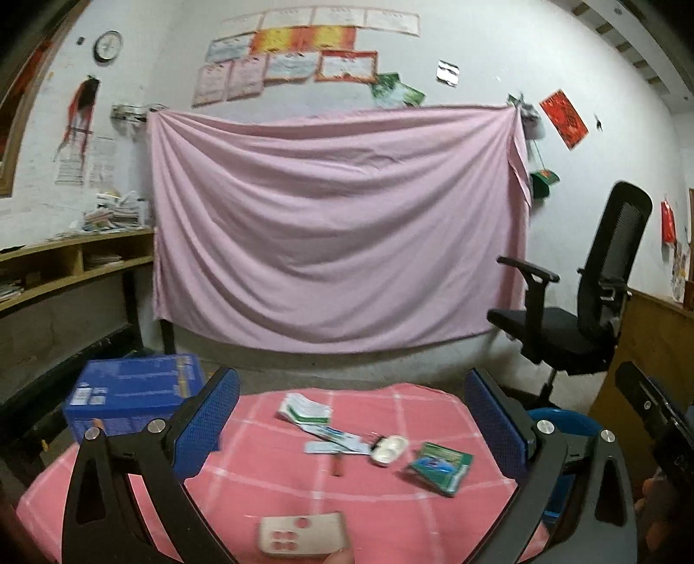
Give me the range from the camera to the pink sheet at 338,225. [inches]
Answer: about 40.2 in
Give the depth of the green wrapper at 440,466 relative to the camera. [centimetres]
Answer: about 24.1 cm
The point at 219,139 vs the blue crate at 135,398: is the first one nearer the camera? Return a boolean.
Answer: false
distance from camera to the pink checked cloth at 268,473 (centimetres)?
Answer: about 22.3 cm
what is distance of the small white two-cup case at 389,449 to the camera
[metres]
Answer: about 0.274 m
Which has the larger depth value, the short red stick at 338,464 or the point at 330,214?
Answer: the point at 330,214
